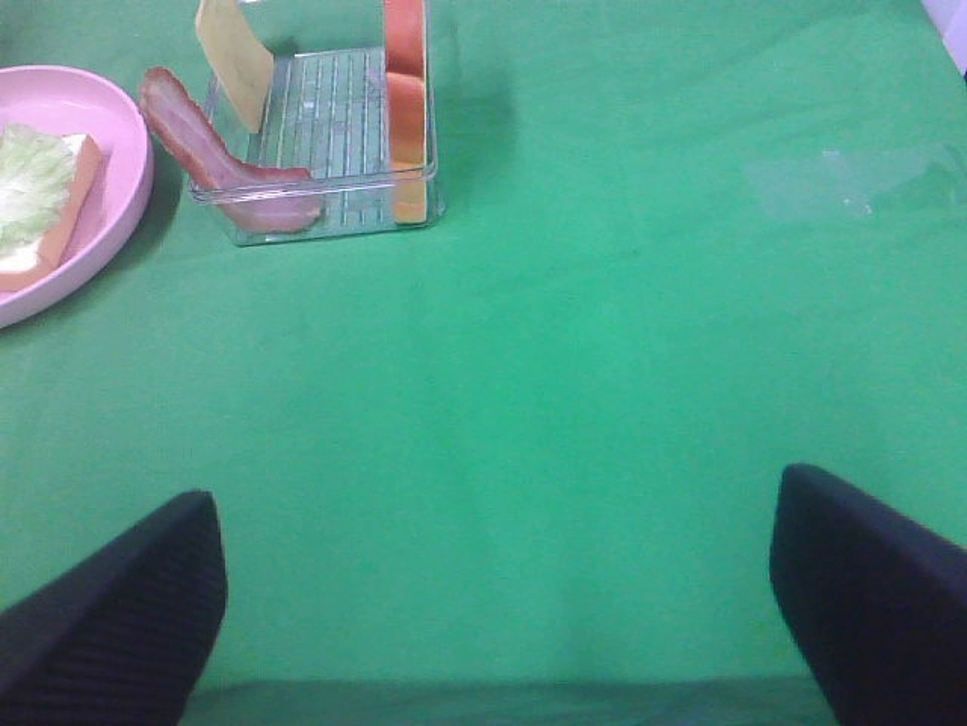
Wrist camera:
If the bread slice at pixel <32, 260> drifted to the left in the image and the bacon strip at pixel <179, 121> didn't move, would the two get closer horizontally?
no
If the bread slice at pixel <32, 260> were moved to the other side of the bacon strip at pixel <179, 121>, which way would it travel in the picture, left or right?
right
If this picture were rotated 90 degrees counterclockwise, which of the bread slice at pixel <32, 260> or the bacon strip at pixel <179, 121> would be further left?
the bacon strip
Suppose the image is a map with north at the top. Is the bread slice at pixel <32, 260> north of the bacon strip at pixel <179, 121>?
no
